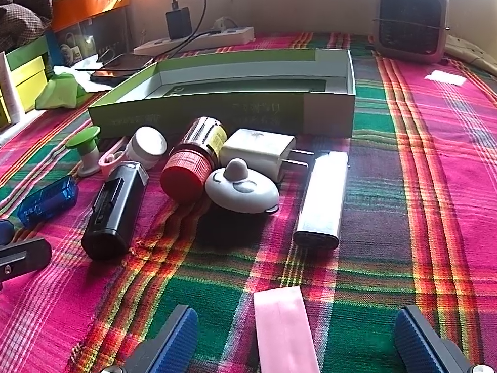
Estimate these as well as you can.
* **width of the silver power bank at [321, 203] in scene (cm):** 2.1
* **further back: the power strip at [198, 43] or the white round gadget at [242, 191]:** power strip
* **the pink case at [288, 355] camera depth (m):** 0.092
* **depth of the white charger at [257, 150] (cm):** 18.6
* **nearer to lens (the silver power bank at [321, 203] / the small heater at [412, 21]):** silver power bank
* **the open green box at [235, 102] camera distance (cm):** 22.0
